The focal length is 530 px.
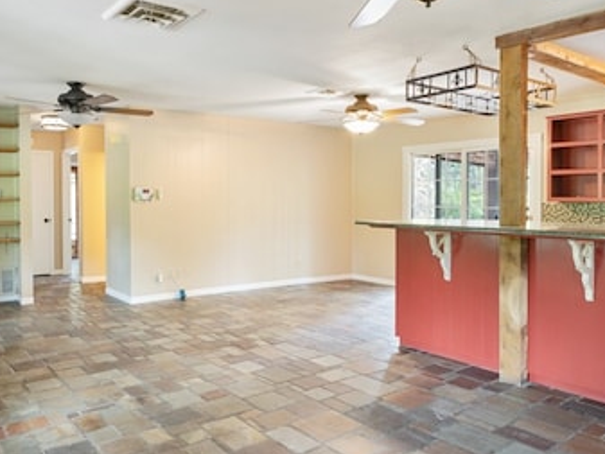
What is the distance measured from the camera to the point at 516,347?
4.08m

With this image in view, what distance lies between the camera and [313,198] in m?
8.57

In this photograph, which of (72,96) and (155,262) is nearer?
(72,96)

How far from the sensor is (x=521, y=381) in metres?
4.05

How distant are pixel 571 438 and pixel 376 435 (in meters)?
1.06

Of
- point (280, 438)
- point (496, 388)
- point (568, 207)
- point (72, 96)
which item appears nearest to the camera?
point (280, 438)

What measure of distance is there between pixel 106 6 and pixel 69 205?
671 cm

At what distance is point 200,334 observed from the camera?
511cm

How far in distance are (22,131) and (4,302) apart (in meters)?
2.17

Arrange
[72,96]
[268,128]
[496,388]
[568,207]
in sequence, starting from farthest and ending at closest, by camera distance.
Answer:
[268,128] → [568,207] → [72,96] → [496,388]

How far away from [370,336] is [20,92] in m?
4.41

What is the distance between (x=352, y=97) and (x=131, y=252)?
3286 mm

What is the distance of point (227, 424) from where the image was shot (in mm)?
3094

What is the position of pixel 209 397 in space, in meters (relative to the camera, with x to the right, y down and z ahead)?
(-0.63, 1.13, 3.49)

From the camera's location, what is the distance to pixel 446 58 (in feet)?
15.0

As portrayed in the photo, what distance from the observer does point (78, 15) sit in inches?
123

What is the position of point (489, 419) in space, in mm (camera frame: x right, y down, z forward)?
(1085, 1144, 3385)

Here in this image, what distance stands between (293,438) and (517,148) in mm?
2552

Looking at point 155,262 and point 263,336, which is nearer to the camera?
point 263,336

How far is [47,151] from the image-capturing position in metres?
8.57

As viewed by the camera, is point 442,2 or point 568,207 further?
point 568,207

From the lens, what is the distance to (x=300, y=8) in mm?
3219

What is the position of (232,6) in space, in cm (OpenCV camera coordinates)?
(-43, -132, 313)
